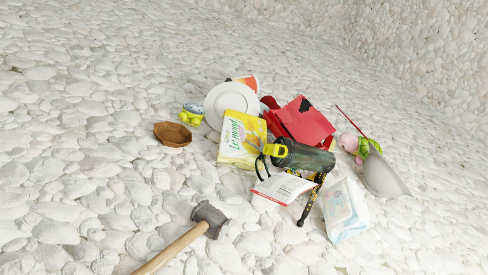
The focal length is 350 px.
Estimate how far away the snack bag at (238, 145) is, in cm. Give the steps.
Edge pixels: (248, 114), (234, 166)
True span across the view ≈ 18.0 cm
Span in pixels = √((248 - 234)² + (166 - 114)²) = 54 px
Distance from the camera = focal length × true span / span in pixels = 350 × 18.0 / 54 = 116.7 cm
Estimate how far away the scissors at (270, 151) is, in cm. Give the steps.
Edge pixels: (245, 140), (300, 176)
True span across the view ≈ 20.5 cm
Span in pixels = √((300 - 245)² + (176 - 140)²) = 66 px
Distance from the camera = focal length × true span / span in pixels = 350 × 20.5 / 66 = 108.7 cm
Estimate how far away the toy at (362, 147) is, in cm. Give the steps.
Edge pixels: (337, 140), (382, 154)
True span across the view ≈ 20.1 cm
Span in pixels = √((382 - 337)² + (154 - 140)²) = 47 px
Distance from the camera = focal length × true span / span in pixels = 350 × 20.1 / 47 = 149.7 cm
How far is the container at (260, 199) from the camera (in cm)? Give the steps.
Edge pixels: (256, 178), (277, 205)
True span across the view ≈ 9.9 cm
Span in pixels = √((277 - 256)² + (205 - 178)²) = 34 px
Distance from the camera = focal length × true span / span in pixels = 350 × 9.9 / 34 = 101.9 cm
